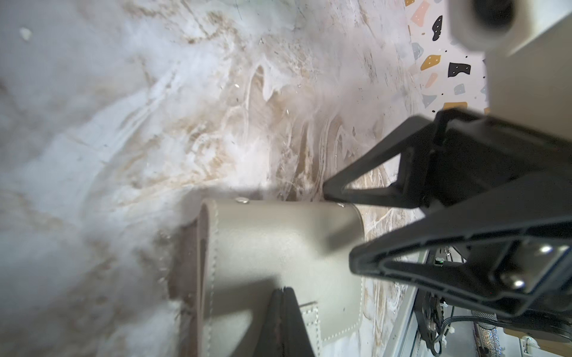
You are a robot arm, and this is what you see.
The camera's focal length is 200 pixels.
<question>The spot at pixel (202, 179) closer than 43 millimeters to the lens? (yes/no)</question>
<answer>no</answer>
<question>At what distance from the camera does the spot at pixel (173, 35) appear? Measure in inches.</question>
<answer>4 inches.</answer>
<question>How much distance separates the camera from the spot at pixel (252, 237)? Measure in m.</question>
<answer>0.09 meters or so.</answer>
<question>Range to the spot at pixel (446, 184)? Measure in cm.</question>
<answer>I'd estimate 13 centimeters.</answer>
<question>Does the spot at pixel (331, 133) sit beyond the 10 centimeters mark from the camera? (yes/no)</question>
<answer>yes</answer>
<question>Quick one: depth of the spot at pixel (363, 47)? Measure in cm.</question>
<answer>It's roughly 25 centimeters from the lens.</answer>
